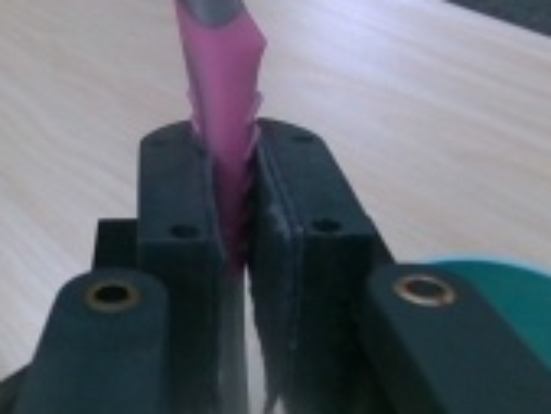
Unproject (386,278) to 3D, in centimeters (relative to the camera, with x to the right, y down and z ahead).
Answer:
(1.1, 0.7, 7.7)

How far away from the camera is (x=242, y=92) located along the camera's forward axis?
0.326ft

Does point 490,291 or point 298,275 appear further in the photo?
point 490,291

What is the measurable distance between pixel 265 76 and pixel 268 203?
1.126 ft

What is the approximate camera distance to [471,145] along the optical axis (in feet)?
1.25

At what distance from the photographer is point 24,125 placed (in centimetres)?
40.9

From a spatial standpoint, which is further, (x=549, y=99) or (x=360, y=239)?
(x=549, y=99)

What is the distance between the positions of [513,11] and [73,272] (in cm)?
149.1

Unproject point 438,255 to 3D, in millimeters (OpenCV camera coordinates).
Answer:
(71, 21, 337)

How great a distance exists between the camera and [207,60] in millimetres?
96

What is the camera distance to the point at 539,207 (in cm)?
35.3

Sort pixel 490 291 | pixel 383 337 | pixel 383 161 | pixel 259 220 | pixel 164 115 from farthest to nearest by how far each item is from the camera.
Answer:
pixel 164 115
pixel 383 161
pixel 490 291
pixel 259 220
pixel 383 337

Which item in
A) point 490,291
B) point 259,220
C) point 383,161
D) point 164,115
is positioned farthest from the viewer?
point 164,115

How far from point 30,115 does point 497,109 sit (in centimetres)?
26.6

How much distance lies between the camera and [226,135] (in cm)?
10.1

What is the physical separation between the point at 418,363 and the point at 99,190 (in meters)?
0.33

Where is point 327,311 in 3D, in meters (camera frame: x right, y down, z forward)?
(0.006, 0.012, 0.084)

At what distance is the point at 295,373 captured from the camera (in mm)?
86

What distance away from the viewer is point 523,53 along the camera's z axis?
426 mm

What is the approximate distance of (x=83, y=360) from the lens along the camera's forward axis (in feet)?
0.20

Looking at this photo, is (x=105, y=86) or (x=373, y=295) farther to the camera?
(x=105, y=86)

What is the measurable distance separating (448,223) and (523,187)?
4.3 centimetres

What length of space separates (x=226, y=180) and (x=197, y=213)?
0.02m
